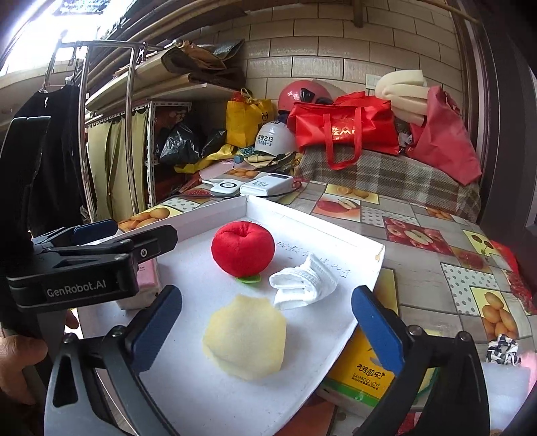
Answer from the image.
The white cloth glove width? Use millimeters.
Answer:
34
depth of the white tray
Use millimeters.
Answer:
211
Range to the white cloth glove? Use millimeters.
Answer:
161
